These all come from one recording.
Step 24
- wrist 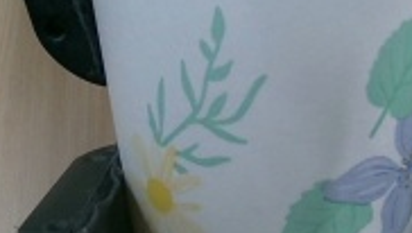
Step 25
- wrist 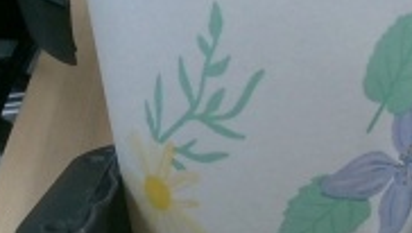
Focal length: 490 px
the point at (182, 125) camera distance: 0.07 m.
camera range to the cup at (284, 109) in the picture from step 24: 0.06 m.
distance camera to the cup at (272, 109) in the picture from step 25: 0.06 m.
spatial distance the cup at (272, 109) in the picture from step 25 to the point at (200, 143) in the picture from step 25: 0.01 m.
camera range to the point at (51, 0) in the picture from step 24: 0.08 m.
